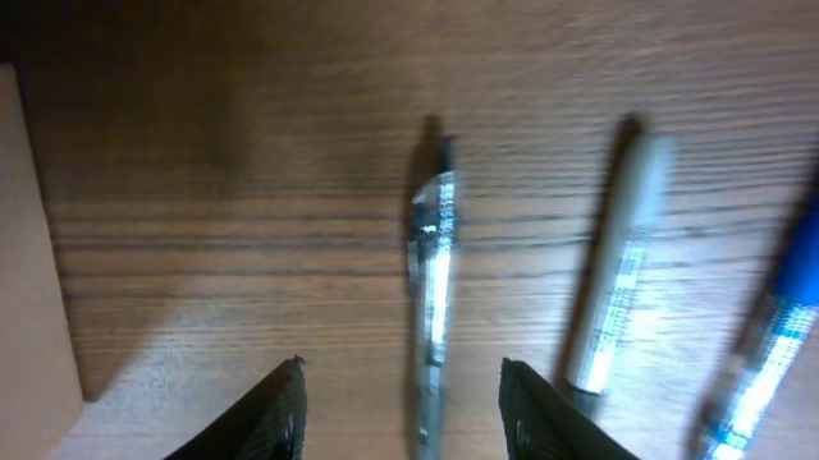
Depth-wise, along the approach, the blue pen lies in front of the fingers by 1.6 inches.
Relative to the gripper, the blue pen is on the right.
